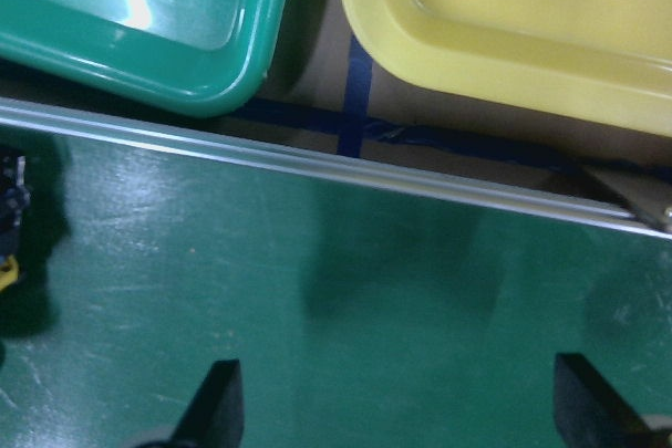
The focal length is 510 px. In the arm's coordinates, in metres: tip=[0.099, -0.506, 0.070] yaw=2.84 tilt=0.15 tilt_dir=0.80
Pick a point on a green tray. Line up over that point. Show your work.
Green tray: at (156, 11)
Going straight down, the gripper lands at: (394, 359)
Gap right in the image ≈ -0.092 m
Gap up in the image ≈ 0.113 m
Image right, in the arm's axes = (cos(yaw), sin(yaw)) = (cos(2.84), sin(2.84)) = (-0.955, 0.297)
Image up, in the arm's axes = (-sin(yaw), cos(yaw)) = (-0.297, -0.955)
Move = gap right * image right + gap up * image up = -0.092 * (-0.955, 0.297) + 0.113 * (-0.297, -0.955) = (0.054, -0.135) m
New position = tip + move = (0.099, -0.506) + (0.054, -0.135) = (0.153, -0.641) m
Distance to move = sqrt(0.054^2 + (-0.135)^2) = 0.145 m
Lined up before the move (within 0.02 m)? 0.145 >= 0.02, so no
